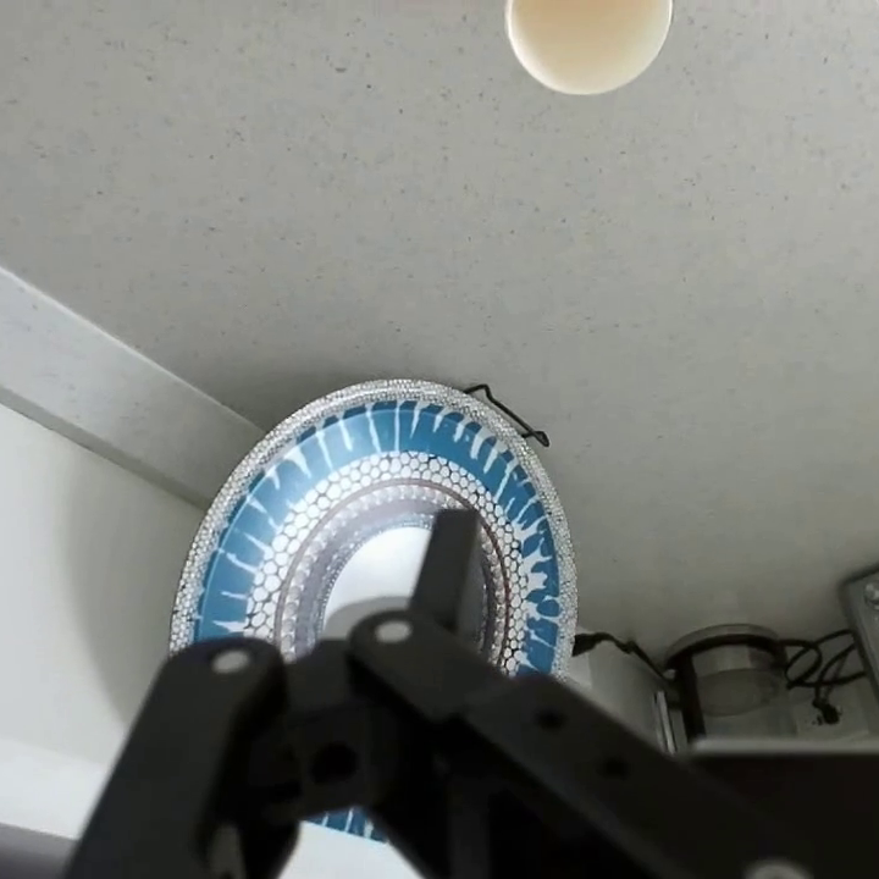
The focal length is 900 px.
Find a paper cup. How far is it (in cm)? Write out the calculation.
Position in the image: (586, 44)
Edges: (513, 47), (661, 47)
Size in the image = 661 - 513 = 148 px
Real size ≈ 8.0 cm
Distance from the camera = focal length × real size / size in the image = 900 × 8.0 / 148 = 48.6 cm
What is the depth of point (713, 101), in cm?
62.6
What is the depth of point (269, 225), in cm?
67.3
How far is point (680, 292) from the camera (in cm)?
75.6
